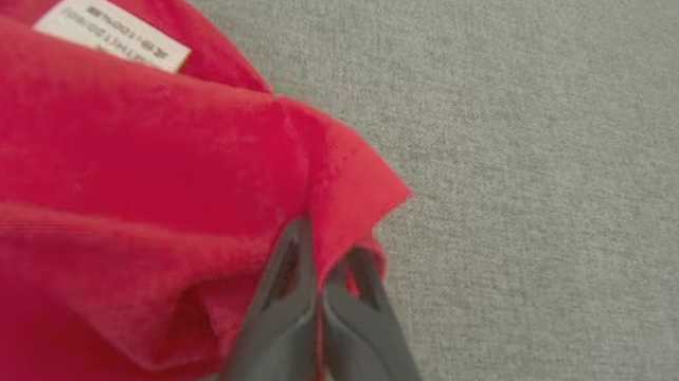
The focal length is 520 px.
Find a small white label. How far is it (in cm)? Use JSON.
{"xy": [86, 20], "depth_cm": 11.8}
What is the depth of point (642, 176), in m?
0.170
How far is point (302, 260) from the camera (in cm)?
9.1
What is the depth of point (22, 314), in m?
0.094
